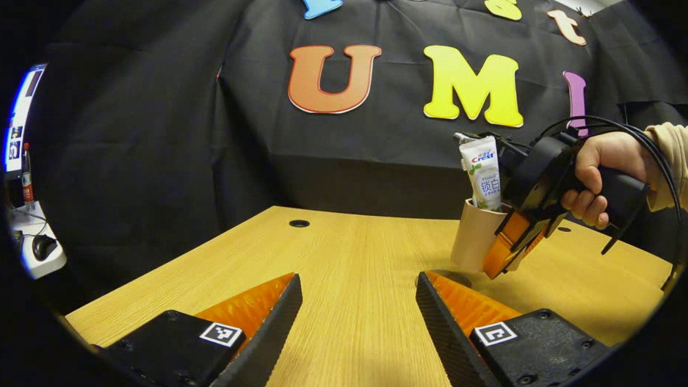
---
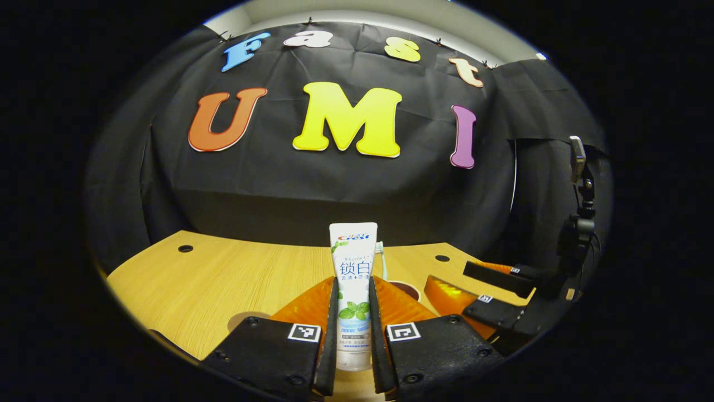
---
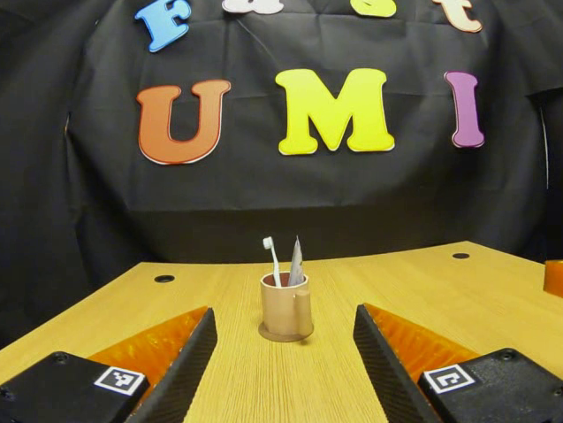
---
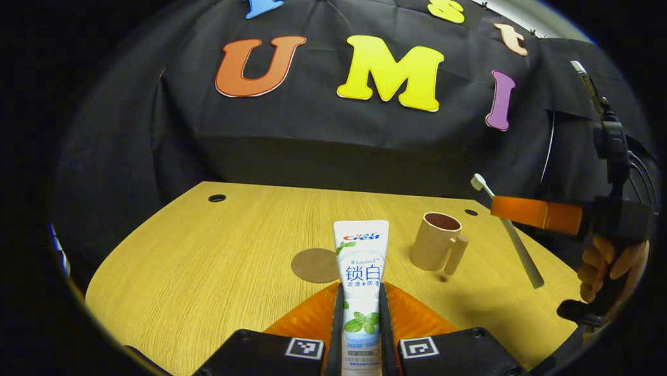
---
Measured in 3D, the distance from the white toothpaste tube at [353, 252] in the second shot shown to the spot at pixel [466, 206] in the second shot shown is 67.5 centimeters.
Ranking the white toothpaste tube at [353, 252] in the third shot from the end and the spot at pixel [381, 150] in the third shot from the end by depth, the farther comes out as the spot at pixel [381, 150] in the third shot from the end.
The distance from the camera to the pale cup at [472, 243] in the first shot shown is 25.3 centimeters.
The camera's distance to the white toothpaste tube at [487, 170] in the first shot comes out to 22.8 centimeters.
